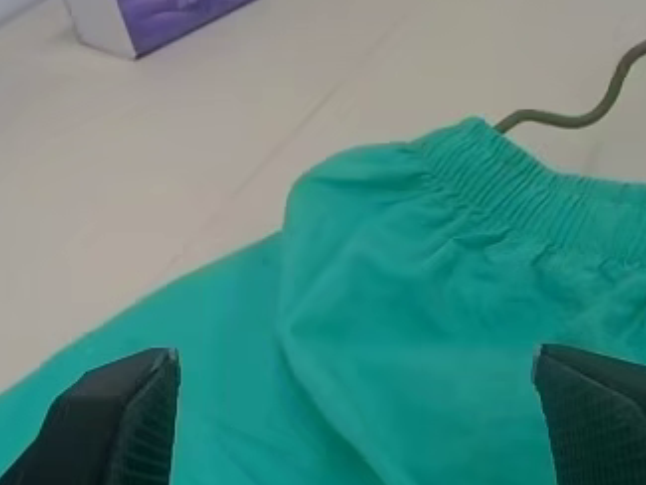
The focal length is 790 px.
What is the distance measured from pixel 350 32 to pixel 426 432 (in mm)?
335

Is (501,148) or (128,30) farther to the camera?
(128,30)

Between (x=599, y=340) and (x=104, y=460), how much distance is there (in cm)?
17.5

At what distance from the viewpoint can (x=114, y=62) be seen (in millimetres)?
528

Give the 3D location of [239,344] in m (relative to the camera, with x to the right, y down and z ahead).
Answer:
(-0.026, 0.032, 0.239)

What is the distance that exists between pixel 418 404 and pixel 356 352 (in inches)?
1.02

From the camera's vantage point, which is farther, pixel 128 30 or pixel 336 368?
pixel 128 30

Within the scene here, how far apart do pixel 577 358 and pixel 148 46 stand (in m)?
0.47

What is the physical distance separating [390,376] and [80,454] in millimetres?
152

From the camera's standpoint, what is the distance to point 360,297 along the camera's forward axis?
0.773 ft

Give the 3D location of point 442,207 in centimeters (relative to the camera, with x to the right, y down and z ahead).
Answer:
(4.0, -1.1, 26.4)

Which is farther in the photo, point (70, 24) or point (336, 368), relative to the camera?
point (70, 24)

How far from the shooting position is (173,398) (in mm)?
98

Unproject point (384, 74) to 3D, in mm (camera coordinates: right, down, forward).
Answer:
(33, -89, 427)

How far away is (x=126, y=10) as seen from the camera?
51.0 cm

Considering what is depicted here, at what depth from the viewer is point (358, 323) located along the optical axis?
232 millimetres

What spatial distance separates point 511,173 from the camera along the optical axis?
269 mm

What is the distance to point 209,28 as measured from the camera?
0.55m

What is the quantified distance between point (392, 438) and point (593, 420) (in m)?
0.12

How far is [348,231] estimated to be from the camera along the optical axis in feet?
0.85

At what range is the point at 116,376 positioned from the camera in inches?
3.37
